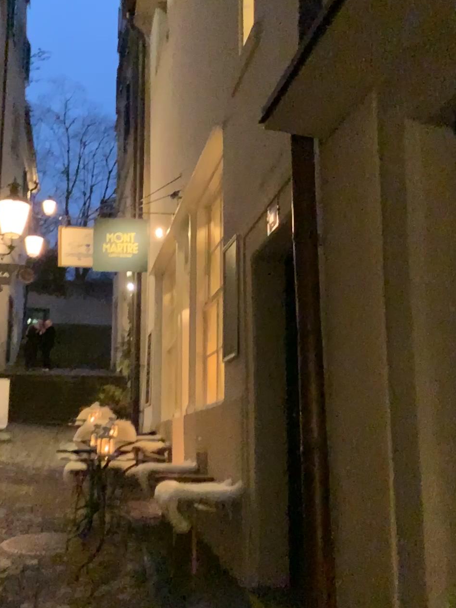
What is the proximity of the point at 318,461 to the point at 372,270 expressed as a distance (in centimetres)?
78

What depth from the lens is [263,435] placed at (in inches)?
175

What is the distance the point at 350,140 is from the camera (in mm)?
2860

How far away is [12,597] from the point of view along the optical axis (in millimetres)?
4228

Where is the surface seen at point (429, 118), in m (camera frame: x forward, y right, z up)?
(2.39, 0.61, 0.56)

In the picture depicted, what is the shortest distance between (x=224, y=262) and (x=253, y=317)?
0.55m

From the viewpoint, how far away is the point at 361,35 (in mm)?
2356

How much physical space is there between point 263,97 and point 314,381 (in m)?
1.98

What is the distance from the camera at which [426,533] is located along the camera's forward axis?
226cm

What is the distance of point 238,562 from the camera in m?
4.43

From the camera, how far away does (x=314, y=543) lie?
286 cm

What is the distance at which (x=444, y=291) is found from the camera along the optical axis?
2357mm

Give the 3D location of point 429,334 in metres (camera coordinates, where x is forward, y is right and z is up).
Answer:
(2.36, 0.61, -0.09)

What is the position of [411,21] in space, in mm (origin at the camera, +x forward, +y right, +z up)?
(2296, 530, 817)

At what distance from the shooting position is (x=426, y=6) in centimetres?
221
